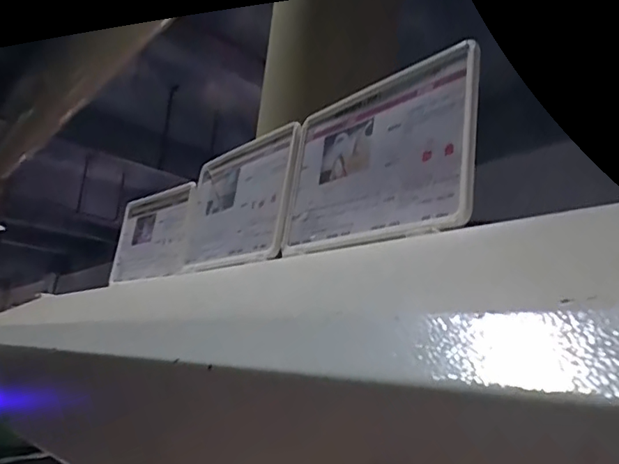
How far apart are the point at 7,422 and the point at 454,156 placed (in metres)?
1.40

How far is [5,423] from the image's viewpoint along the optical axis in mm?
1412

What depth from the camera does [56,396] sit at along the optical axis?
4.858 feet

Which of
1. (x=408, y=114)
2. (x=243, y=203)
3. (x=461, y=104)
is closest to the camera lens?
(x=461, y=104)

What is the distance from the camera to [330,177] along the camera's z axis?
2.437ft

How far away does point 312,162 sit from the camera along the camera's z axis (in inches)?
30.76

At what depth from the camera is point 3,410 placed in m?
1.43

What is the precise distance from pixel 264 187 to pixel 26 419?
1051 mm

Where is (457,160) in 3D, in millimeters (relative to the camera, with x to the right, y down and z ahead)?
(157, -76, 567)

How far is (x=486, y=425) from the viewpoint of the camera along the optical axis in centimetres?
11.6

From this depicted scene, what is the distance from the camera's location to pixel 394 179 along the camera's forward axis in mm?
629

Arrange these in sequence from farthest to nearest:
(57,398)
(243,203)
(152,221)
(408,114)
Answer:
(57,398) → (152,221) → (243,203) → (408,114)

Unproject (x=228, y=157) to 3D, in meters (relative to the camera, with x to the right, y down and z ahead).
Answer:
(-0.146, -0.135, 0.963)

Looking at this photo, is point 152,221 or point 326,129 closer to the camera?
point 326,129

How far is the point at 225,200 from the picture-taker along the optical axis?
0.96 meters

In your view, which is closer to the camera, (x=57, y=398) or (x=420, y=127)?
(x=420, y=127)

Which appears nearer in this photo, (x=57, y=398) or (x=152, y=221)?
(x=152, y=221)

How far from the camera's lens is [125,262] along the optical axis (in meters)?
1.28

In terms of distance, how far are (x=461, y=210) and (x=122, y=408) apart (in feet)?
4.15

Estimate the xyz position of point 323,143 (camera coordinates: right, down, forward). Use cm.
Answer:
(2.1, -12.8, 77.4)

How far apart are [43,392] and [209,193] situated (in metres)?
0.86

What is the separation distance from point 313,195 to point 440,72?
24.0cm

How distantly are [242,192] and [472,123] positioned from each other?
45.2 cm
